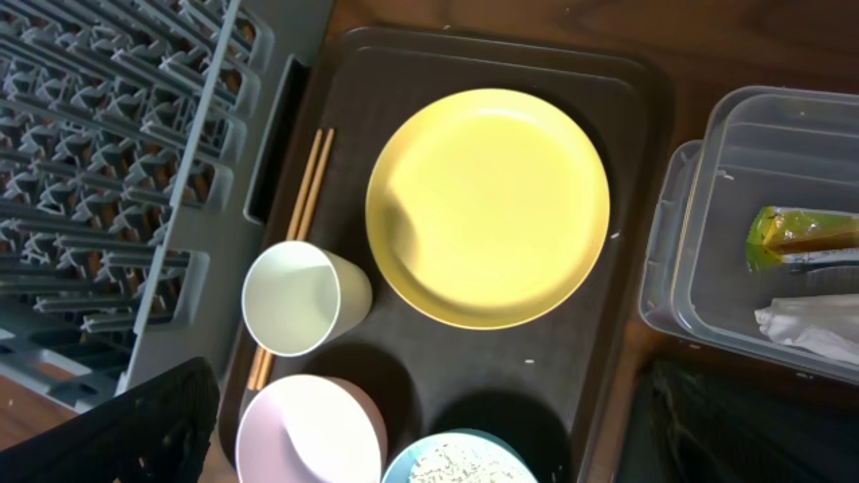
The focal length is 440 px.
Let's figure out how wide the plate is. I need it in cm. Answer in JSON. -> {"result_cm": 18.6}
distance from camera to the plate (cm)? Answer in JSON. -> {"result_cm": 34.7}
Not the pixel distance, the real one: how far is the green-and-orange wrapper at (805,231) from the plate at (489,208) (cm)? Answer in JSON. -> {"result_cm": 20.5}
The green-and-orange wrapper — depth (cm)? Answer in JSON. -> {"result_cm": 27.3}
